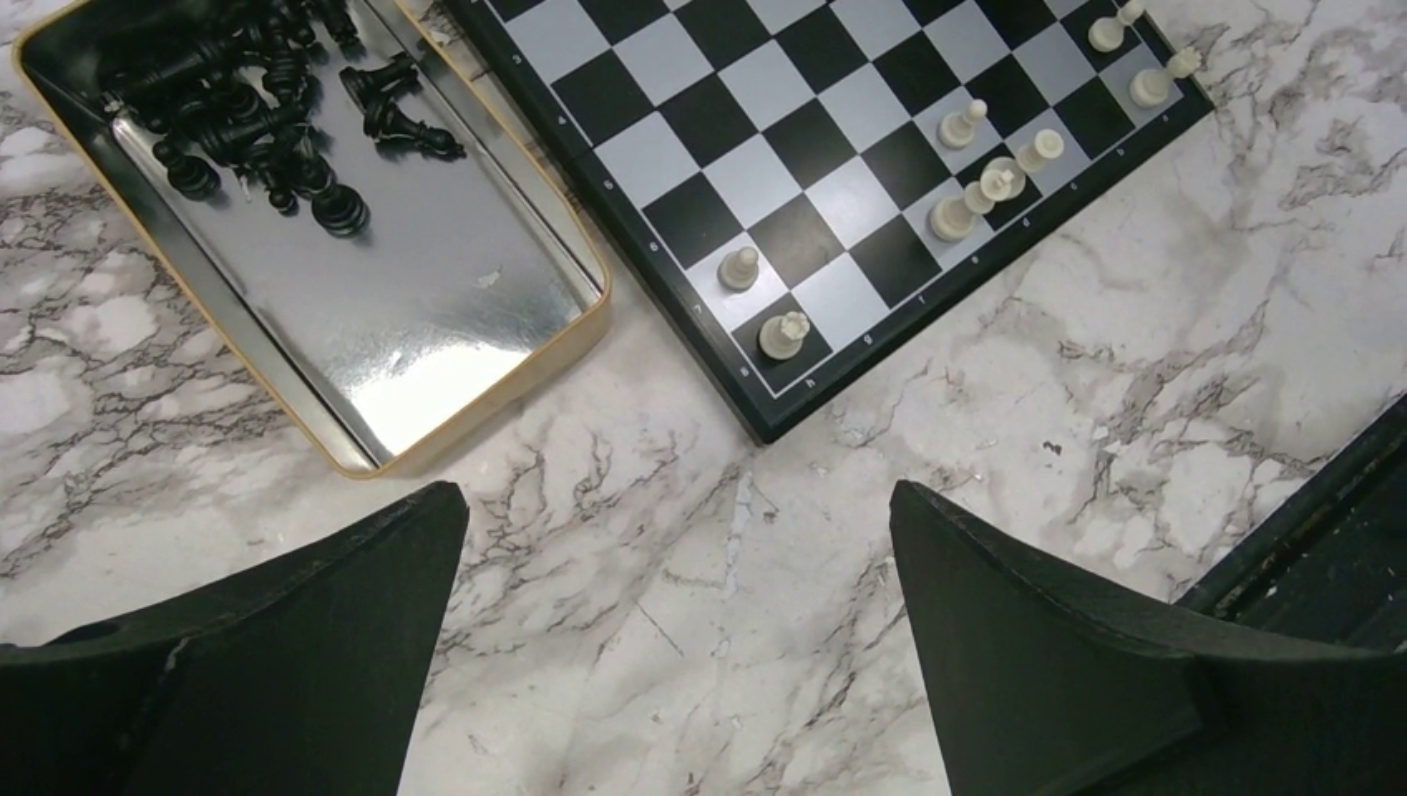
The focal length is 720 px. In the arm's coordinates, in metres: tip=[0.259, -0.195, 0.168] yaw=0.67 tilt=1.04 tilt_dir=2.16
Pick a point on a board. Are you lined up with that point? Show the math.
Board: pixel (735, 116)
Spot straight below the gripper: (638, 512)
Offset right in the picture ≈ 0.038 m
Offset up in the picture ≈ 0.167 m
Picture right, in the arm's axes = (cos(yaw), sin(yaw)) = (cos(0.67), sin(0.67)) = (0.784, 0.621)
Picture up, in the arm's axes = (-sin(yaw), cos(yaw)) = (-0.621, 0.784)
Move = offset right × picture right + offset up × picture up = 0.038 × (0.784, 0.621) + 0.167 × (-0.621, 0.784) = (-0.074, 0.155) m
New position = tip + move = (0.259, -0.195) + (-0.074, 0.155) = (0.185, -0.040) m
Length of the move = √((-0.074)² + 0.155²) = 0.172 m
Lined up (within 0.02 m)? 0.172 ≥ 0.02, so no
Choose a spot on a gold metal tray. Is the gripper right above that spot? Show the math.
Gold metal tray: pixel (397, 327)
Spot straight below the gripper: (638, 512)
Offset right in the picture ≈ -0.099 m
Offset up in the picture ≈ 0.073 m
Picture right, in the arm's axes = (cos(yaw), sin(yaw)) = (cos(0.67), sin(0.67)) = (0.784, 0.621)
Picture up, in the arm's axes = (-sin(yaw), cos(yaw)) = (-0.621, 0.784)
Move = offset right × picture right + offset up × picture up = -0.099 × (0.784, 0.621) + 0.073 × (-0.621, 0.784) = (-0.123, -0.004) m
New position = tip + move = (0.259, -0.195) + (-0.123, -0.004) = (0.136, -0.199) m
Length of the move = √((-0.123)² + (-0.004)²) = 0.123 m
Lined up (within 0.02 m)? 0.123 ≥ 0.02, so no
